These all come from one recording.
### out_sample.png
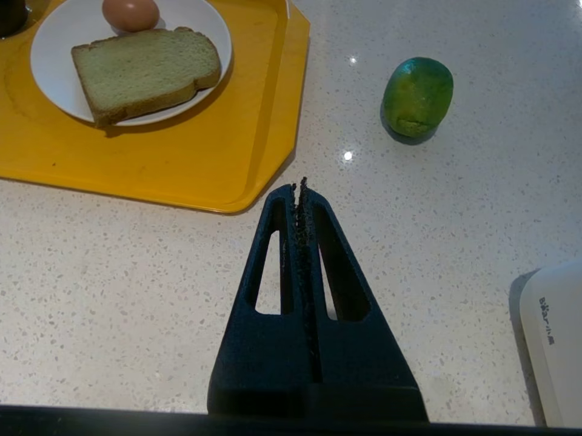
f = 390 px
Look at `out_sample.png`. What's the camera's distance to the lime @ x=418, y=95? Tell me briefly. Estimated at 34.4 centimeters.
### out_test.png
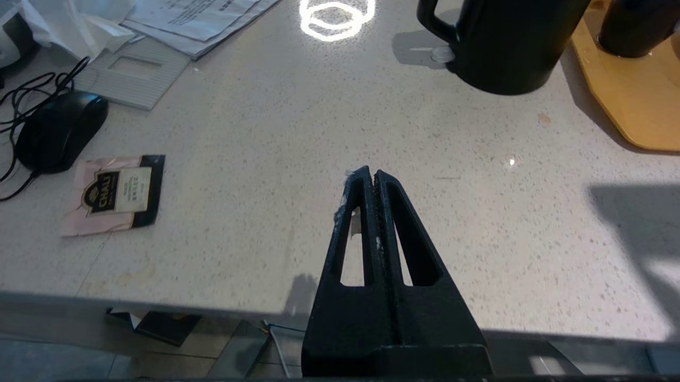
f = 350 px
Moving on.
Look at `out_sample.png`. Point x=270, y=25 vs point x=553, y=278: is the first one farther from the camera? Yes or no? Yes
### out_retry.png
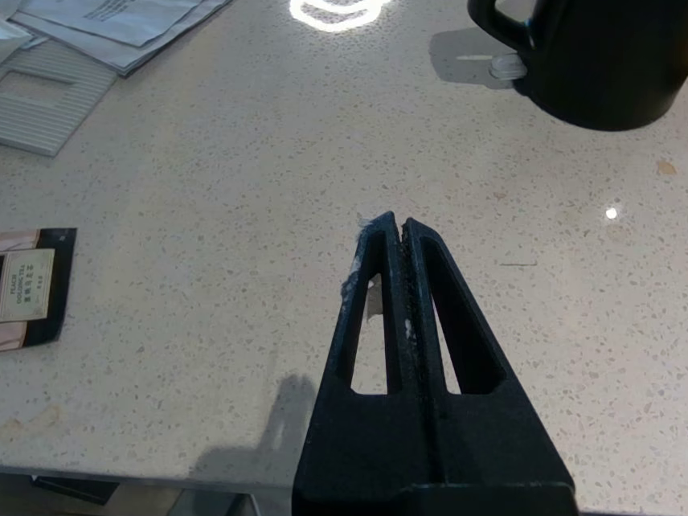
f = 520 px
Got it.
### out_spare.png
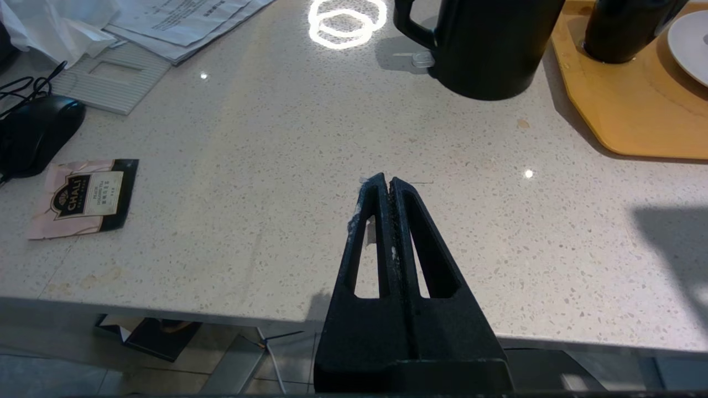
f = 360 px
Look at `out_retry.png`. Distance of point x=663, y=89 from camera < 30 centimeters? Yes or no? No
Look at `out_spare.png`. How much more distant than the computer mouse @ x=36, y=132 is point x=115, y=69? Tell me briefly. 8.8 centimeters farther.
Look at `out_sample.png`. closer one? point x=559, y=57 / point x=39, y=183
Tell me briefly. Point x=39, y=183, it seems.
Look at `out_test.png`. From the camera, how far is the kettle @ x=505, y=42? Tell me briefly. Estimated at 37.0 centimeters.
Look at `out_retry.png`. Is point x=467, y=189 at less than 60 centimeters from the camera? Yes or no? Yes
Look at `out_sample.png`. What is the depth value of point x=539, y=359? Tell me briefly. It's 28.8 centimeters away.
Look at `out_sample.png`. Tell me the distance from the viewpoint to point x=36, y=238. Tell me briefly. 29.9 centimeters, roughly.
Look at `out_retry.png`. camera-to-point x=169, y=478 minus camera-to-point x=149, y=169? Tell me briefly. Depth difference is -11.4 centimeters.
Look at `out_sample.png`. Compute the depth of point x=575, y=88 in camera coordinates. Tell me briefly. 44.9 centimeters from the camera.
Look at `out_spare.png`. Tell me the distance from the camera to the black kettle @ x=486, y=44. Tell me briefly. It's 37.9 centimeters away.
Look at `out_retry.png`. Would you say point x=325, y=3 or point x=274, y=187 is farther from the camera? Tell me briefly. Point x=325, y=3 is farther.
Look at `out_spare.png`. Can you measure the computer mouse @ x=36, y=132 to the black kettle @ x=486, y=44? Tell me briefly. Estimated: 50.9 centimeters.
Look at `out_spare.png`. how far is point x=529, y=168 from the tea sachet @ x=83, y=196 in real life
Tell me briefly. Best guess: 47.8 centimeters.
